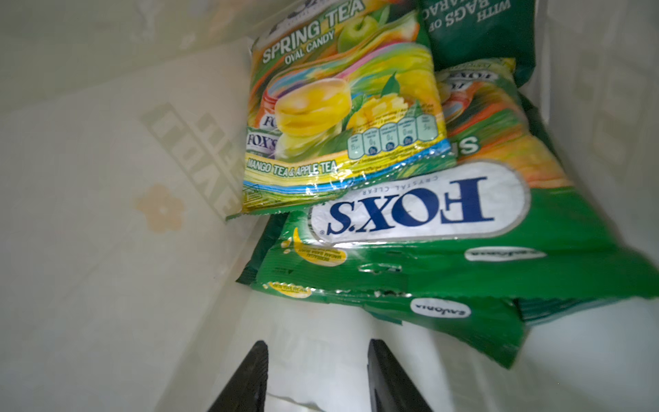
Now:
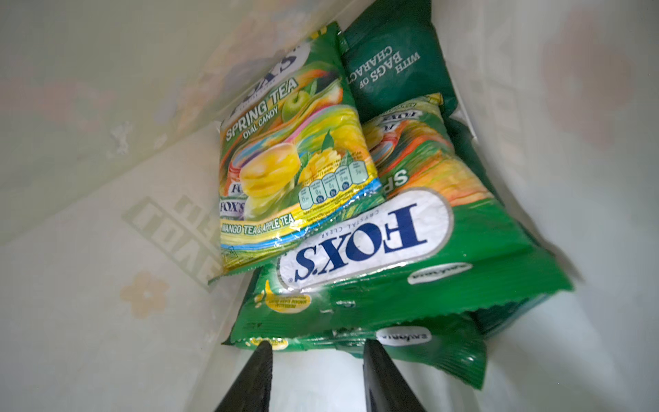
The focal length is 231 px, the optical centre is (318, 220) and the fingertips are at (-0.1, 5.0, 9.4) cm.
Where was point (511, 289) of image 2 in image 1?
[589, 287]
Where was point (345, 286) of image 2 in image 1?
[388, 249]
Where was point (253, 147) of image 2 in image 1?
[296, 76]
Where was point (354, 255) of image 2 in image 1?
[403, 219]
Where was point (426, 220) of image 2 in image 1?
[496, 197]
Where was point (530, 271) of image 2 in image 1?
[612, 272]
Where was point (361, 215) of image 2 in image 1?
[415, 178]
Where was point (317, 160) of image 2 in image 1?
[374, 105]
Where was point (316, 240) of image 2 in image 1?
[355, 196]
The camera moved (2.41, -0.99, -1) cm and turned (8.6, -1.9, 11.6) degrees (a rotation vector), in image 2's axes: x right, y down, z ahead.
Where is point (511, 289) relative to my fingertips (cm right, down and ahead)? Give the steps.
Same point in image 1: (589, 287)
Lens distortion: small
With the camera's turn undone = (589, 287) rotated by (-8.6, 1.9, -11.6) degrees = (632, 267)
Parallax in x = 632 - 511 = 121 px
Pixels from centre = 632 - 318 = 314 px
Depth = (focal length * move right - pixels from centre * move ahead) / parallax = (231 * 2.41 - 314 * (-1)) / 121 = (556.71 - (-314)) / 121 = 870.71 / 121 = 7.2 cm
Right of the camera ~ 6.1 cm
Down from the camera ~ 2.0 cm
Offset = (right, down, depth) - fingertips = (6.1, 2.0, 7.2) - (-0.1, 5.0, 9.4) = (6.2, -3.0, -2.2) cm
Is that point where the fingertips would close? no
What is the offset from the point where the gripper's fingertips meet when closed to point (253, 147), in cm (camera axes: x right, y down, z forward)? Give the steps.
Same point in image 1: (296, 76)
Lens distortion: small
With the camera's turn undone = (296, 76) rotated by (-8.6, 1.9, -11.6) degrees = (282, 126)
Parallax in x = 282 - 253 = 29 px
Pixels from centre = 282 - 318 = -36 px
Depth = (focal length * move right - pixels from centre * move ahead) / parallax = (231 * 2.41 - (-36) * (-1)) / 29 = (556.71 - 36) / 29 = 520.71 / 29 = 18.0 cm
Right of the camera ~ -5.0 cm
Down from the camera ~ -5.4 cm
Offset = (right, down, depth) - fingertips = (-5.0, -5.4, 18.0) - (-0.1, 5.0, 9.4) = (-4.9, -10.4, 8.6) cm
Is that point where the fingertips would close? no
